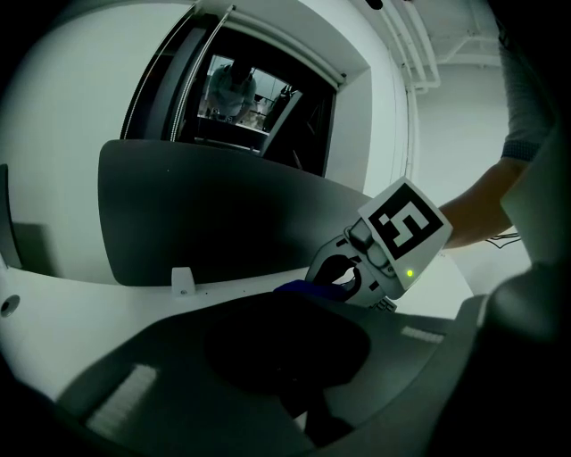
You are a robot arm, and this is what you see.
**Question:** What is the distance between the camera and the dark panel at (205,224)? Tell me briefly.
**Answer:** Roughly 196 millimeters.

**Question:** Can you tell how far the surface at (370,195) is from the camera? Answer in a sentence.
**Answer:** I'd say 591 millimeters.

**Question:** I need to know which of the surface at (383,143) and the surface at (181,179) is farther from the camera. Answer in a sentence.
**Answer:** The surface at (383,143) is further away.

